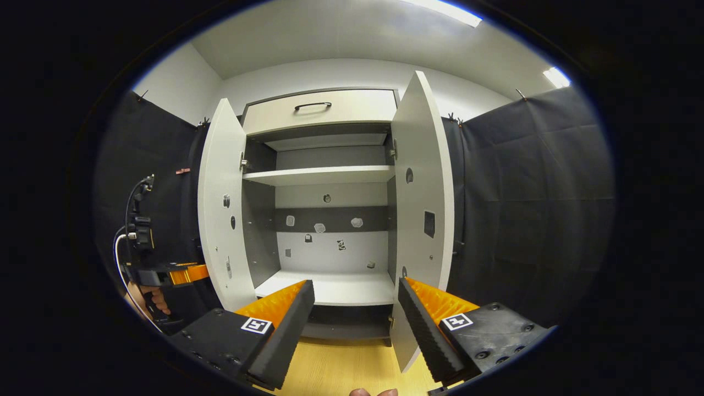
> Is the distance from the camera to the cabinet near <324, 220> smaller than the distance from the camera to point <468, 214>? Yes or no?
Yes
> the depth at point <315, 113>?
42.5 cm
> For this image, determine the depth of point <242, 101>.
93.8 cm
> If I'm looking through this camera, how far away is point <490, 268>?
68.6 cm
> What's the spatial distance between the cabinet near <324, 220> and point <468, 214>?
84.4 cm
